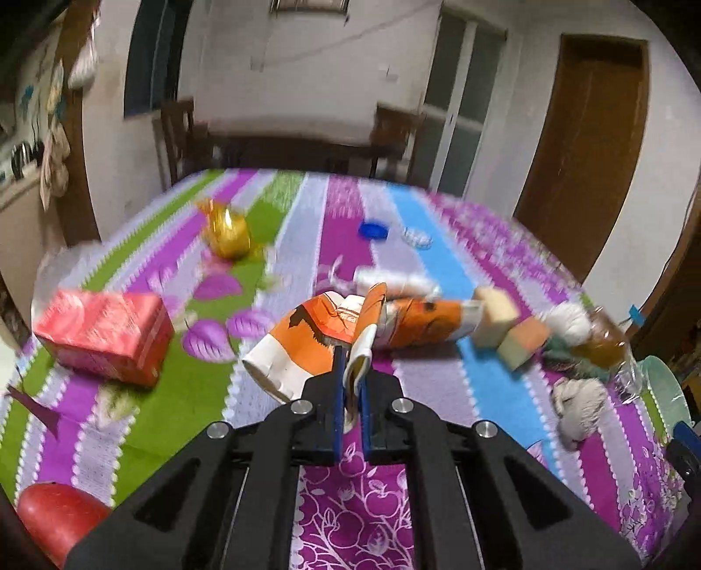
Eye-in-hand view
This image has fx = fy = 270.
depth from camera for point <513, 101>
Tell me briefly. Answer: Estimated at 1.65m.
What's the range from the camera to point <293, 77>? Tell me briefly. Answer: About 1.58m from the camera.
Of point <410, 231> and point <467, 193>, which sits deeper in the scene? Tell me briefly. Answer: Point <467, 193>, I'd say.
Depth to point <147, 175>, please. Tell me briefly. Answer: Roughly 1.24m from the viewpoint.
